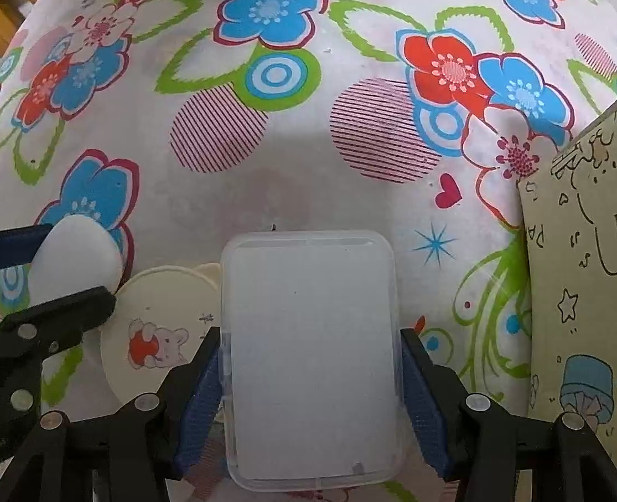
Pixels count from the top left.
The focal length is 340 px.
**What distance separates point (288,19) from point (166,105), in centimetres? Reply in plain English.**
As the crow flies, point (288,19) to point (166,105) is 10 cm.

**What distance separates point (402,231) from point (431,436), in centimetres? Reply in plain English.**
As the crow flies, point (402,231) to point (431,436) is 9 cm.

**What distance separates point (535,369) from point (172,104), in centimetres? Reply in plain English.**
As the crow flies, point (535,369) to point (172,104) is 23 cm.

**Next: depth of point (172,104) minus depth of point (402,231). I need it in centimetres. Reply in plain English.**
Measured from the camera, point (172,104) sits behind point (402,231) by 2 cm.

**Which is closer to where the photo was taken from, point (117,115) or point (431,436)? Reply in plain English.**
Checking point (117,115) against point (431,436), the one with less depth is point (431,436).

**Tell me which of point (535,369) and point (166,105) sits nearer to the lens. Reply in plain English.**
Of point (535,369) and point (166,105), the lower depth value goes to point (535,369).

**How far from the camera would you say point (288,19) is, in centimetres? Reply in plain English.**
Relative to the camera, point (288,19) sits at a depth of 18 cm.

